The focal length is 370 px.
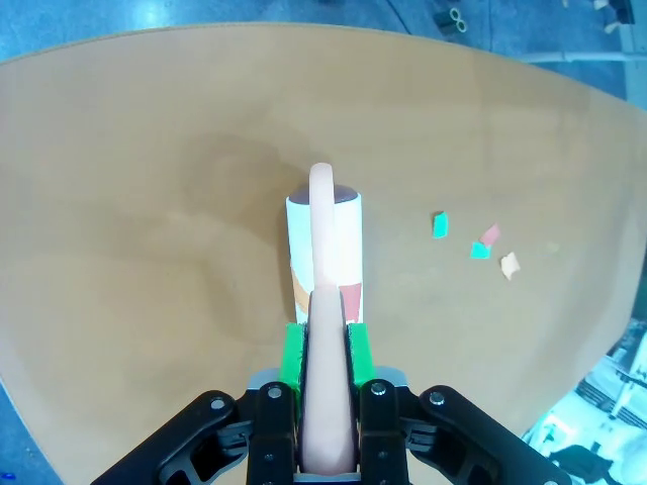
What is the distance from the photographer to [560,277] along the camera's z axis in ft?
1.411

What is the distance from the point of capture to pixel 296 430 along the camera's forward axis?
100mm

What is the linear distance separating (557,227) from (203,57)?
16.80 inches

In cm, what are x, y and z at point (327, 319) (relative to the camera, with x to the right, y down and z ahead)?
(0.2, 2.7, 13.7)

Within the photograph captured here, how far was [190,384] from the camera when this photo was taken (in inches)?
9.13

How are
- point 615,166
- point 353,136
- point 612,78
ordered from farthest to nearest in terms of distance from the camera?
1. point 612,78
2. point 615,166
3. point 353,136

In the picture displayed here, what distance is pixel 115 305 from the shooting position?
0.198 meters

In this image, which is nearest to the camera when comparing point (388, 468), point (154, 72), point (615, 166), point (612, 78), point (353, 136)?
point (388, 468)

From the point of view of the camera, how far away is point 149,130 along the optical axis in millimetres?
184

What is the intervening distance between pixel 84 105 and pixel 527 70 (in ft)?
1.265

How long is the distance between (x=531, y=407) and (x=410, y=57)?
1.880 feet

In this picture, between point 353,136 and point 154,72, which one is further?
point 353,136

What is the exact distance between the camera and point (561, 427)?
0.749 metres

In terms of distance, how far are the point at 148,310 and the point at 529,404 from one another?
0.582 metres

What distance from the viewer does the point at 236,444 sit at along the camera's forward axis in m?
0.096

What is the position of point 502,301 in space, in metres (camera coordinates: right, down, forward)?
(0.200, 0.059, 0.370)

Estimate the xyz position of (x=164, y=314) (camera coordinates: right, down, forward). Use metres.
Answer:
(-0.099, 0.042, 0.213)

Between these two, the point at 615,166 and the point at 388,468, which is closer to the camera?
the point at 388,468

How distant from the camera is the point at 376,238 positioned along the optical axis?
0.889ft

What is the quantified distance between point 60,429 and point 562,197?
55.8 centimetres

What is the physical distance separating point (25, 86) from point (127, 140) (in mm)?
75

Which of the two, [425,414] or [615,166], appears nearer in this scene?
[425,414]

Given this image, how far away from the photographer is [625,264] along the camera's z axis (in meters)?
0.600
